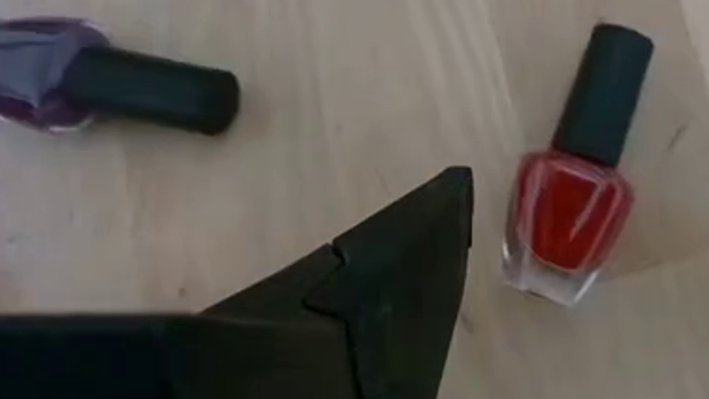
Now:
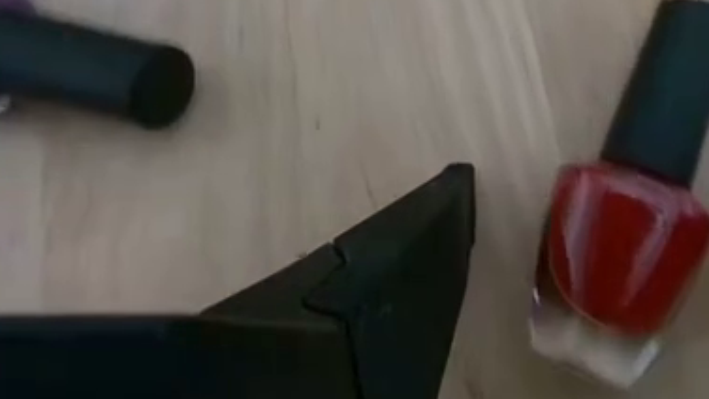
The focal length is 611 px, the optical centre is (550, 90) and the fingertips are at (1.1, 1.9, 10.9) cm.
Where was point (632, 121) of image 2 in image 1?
[574, 121]
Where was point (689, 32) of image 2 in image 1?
[615, 53]
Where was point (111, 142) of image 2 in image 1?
[177, 145]
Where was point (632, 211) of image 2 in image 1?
[576, 187]
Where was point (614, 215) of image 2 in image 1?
[562, 191]
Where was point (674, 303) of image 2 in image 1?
[604, 250]
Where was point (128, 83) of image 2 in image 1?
[198, 104]
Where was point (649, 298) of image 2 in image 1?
[588, 249]
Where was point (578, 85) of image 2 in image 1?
[535, 90]
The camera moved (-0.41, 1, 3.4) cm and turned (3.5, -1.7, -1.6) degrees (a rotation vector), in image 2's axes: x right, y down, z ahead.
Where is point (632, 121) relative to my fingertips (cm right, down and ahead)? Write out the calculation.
Match in image 1: (574, 121)
Lens distortion: small
With the camera's turn undone = (574, 121) rotated by (-3.5, 1.7, 1.6) degrees = (591, 160)
Disparity in x = 591 - 632 = -41 px
Pixels from centre = 591 - 550 = 41 px
Depth = (focal length · move right - pixels from centre · move ahead) / disparity = (611 · (-0.41) - 41 · 3.4) / (-41) = (-250.51 - 139.4) / (-41) = -389.91 / (-41) = 9.5 cm
Right of the camera = (x - centre x) · depth / focal length = (632 - 550) · 9.5 / 611 = 1.3 cm
Down from the camera = (y - centre y) · depth / focal length = (121 - 90) · 9.5 / 611 = 0.5 cm
Offset = (right, down, depth) - fingertips = (1.3, 0.5, 9.5) - (1.1, 1.9, 10.9) = (0.2, -1.4, -1.4) cm
Between the fingers? maybe
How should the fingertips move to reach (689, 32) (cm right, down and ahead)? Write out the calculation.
Match in image 1: (615, 53)
Lens distortion: small
With the camera's turn undone = (615, 53) rotated by (-3.5, 1.7, 1.6) degrees = (634, 92)
Disparity in y = 92 - 32 = 60 px
Pixels from centre = 92 - 90 = 2 px
Depth = (focal length · move down - pixels from centre · move ahead) / disparity = (611 · 1 - 2 · 3.4) / 60 = (611 - 6.8) / 60 = 604.2 / 60 = 10.1 cm
Right of the camera = (x - centre x) · depth / focal length = (689 - 550) · 10.1 / 611 = 2.3 cm
Down from the camera = (y - centre y) · depth / focal length = (32 - 90) · 10.1 / 611 = -1.0 cm
Offset = (right, down, depth) - fingertips = (2.3, -1.0, 10.1) - (1.1, 1.9, 10.9) = (1.2, -2.9, -0.8) cm
Between the fingers? no
